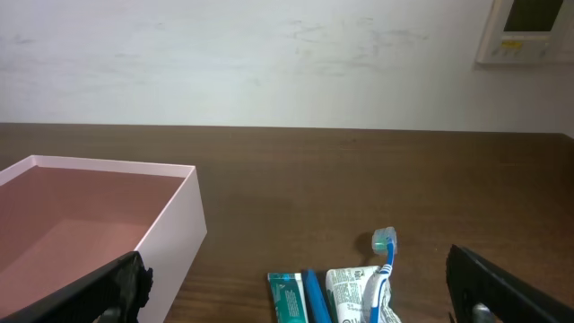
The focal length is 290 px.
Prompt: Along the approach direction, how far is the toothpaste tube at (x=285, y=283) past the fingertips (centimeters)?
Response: about 13.1 cm

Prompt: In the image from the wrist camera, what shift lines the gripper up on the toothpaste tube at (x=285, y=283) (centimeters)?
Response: right by 0.0 cm, down by 14.9 cm

